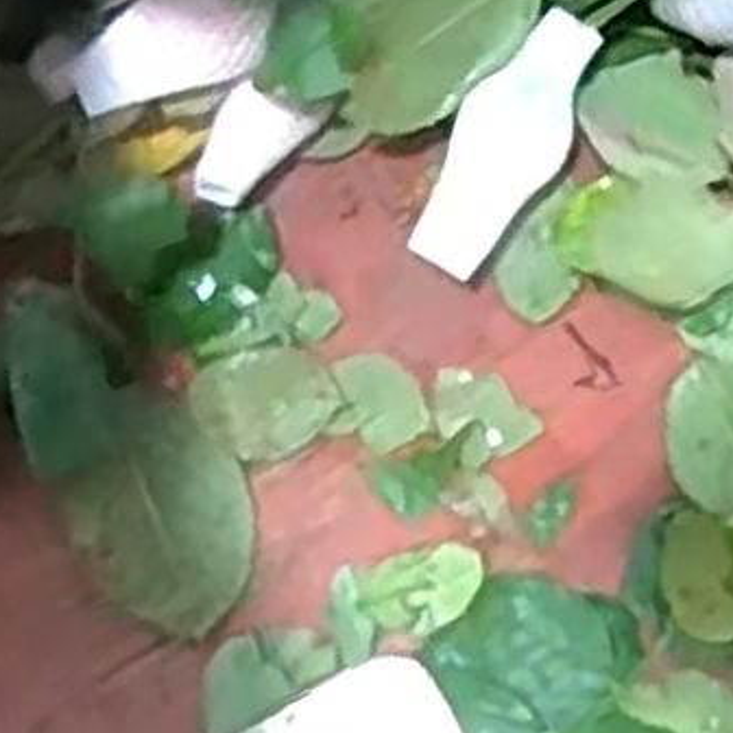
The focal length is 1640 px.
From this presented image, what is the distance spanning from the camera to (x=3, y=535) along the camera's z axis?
48.9cm

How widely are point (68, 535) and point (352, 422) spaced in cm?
8.7

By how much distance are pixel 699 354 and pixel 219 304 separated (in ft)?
0.475

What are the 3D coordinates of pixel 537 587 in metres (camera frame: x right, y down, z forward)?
(0.047, 0.060, 0.458)

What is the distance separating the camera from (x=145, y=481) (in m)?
0.484

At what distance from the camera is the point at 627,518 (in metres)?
0.473

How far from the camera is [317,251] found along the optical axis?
0.507m

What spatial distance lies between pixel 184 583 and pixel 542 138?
162 mm

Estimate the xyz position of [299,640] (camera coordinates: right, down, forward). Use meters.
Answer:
(-0.018, 0.075, 0.469)

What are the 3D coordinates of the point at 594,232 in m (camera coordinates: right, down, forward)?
(0.066, -0.039, 0.474)

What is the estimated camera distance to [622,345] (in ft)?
1.597

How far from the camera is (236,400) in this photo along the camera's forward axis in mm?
491

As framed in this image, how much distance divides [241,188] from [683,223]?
0.130 meters

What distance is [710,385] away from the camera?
1.569 feet

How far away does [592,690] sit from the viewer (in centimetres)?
45.1

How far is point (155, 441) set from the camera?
1.603 ft

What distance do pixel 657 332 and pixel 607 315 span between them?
0.016 meters

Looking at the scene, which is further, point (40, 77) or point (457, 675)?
point (40, 77)

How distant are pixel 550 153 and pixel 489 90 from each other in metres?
0.025

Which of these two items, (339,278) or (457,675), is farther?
(339,278)
